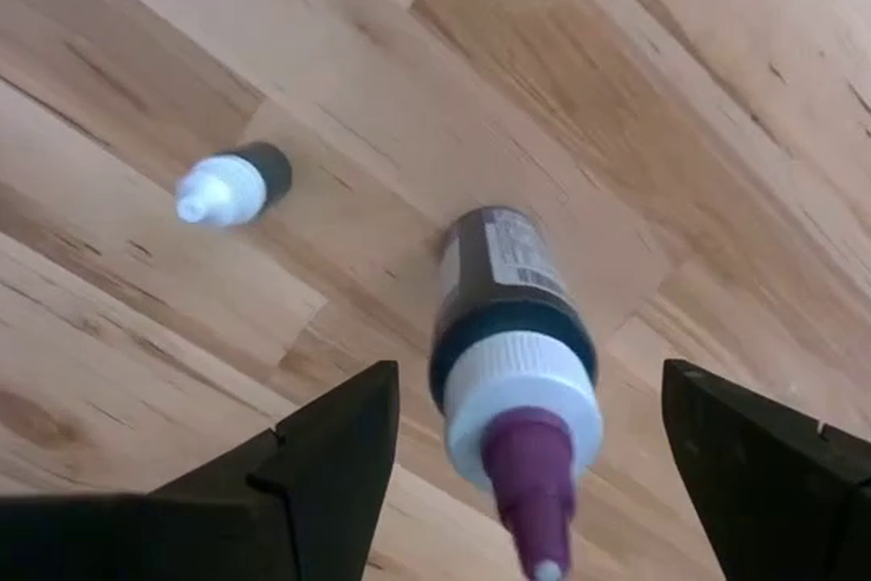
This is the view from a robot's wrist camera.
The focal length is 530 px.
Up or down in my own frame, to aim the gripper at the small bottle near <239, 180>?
up
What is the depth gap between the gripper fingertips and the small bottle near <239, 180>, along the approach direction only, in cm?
3.5cm
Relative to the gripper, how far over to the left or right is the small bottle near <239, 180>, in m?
0.071m left
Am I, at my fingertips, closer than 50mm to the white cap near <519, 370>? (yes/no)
yes
